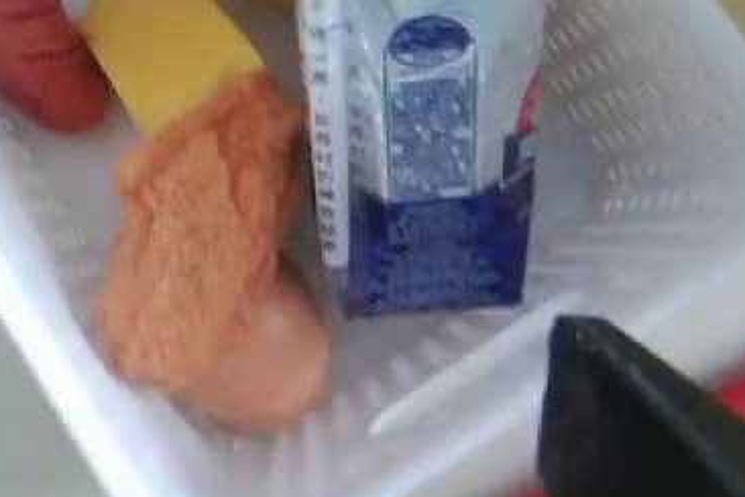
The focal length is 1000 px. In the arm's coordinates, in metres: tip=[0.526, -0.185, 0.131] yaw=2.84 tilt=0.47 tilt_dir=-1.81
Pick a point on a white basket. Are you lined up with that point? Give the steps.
White basket: at (678, 147)
Where the gripper would land: (268, 311)
Error right in the picture ≈ 0.090 m
Error up in the picture ≈ 0.036 m
Picture right, in the arm's axes = (cos(yaw), sin(yaw)) = (cos(2.84), sin(2.84)) = (-0.955, 0.297)
Picture up, in the arm's axes = (-sin(yaw), cos(yaw)) = (-0.297, -0.955)
Move = error right · picture right + error up · picture up = 0.090 · (-0.955, 0.297) + 0.036 · (-0.297, -0.955) = (-0.097, -0.008) m
New position = tip + move = (0.526, -0.185) + (-0.097, -0.008) = (0.429, -0.193) m
Length of the move = √((-0.097)² + (-0.008)²) = 0.097 m
Lined up (within 0.02 m)? 0.097 ≥ 0.02, so no
